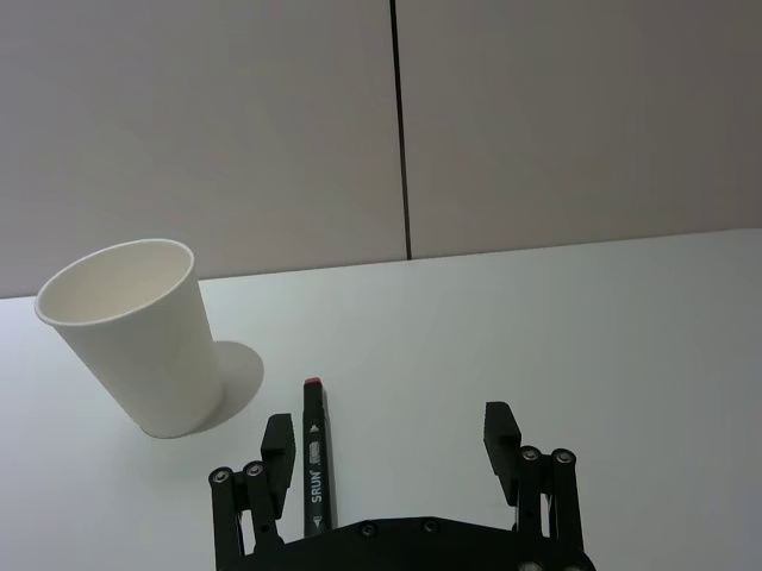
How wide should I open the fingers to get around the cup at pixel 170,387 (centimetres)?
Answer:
7.8cm.
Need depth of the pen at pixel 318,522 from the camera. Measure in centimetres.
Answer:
23.9cm.
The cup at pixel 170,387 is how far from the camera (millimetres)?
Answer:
277mm.
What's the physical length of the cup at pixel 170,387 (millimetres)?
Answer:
124mm.
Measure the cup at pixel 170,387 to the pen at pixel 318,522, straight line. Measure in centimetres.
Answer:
11.8cm.
